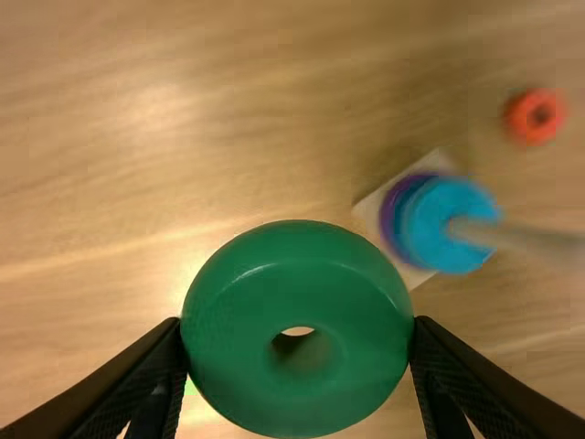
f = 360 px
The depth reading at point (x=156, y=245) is 30.7 cm.
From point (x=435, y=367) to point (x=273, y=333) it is 3.3 cm.
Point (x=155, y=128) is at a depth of 29.9 cm.
